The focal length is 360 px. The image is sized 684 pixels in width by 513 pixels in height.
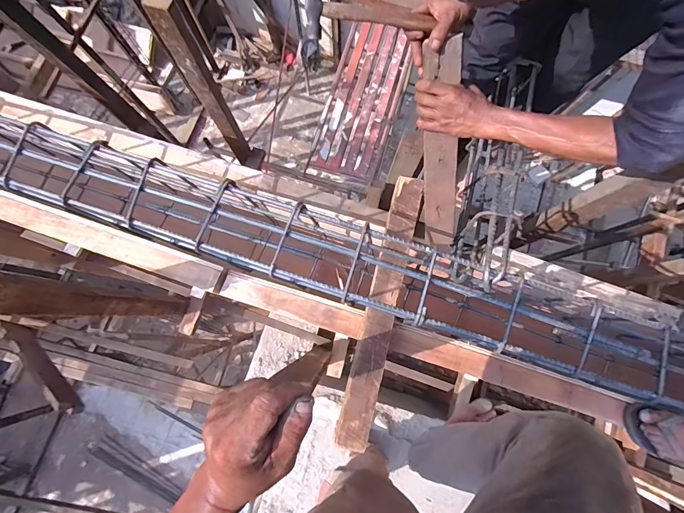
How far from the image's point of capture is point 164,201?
104.1 centimetres

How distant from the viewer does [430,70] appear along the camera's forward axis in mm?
611

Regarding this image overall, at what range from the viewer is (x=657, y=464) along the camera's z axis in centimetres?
139.9

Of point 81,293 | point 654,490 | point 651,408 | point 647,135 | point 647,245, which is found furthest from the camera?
point 647,245

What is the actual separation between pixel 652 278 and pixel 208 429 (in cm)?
154.2

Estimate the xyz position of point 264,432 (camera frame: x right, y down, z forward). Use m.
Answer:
(-0.059, 0.136, 0.279)

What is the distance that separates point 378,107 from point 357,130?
23.2 cm

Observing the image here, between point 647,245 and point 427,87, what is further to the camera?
point 647,245

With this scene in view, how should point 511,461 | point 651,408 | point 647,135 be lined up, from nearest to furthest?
point 647,135
point 511,461
point 651,408

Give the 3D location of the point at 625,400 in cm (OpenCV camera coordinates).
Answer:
(64.6, 32.8, 81.0)

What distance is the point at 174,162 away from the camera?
3.099 ft

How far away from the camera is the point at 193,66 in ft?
2.954

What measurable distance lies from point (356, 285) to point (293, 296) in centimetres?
20.1

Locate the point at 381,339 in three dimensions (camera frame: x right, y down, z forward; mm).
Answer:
(90, 188, 813)

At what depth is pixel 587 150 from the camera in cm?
52.4

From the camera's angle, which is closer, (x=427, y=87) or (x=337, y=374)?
(x=427, y=87)

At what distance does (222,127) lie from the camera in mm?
1164

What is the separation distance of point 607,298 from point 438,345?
446 millimetres

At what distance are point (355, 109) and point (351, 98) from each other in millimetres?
99

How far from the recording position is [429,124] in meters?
0.657

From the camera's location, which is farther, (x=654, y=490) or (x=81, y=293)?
(x=654, y=490)

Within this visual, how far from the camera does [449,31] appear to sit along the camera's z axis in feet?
1.881

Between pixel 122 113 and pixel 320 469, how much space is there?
144.1 cm
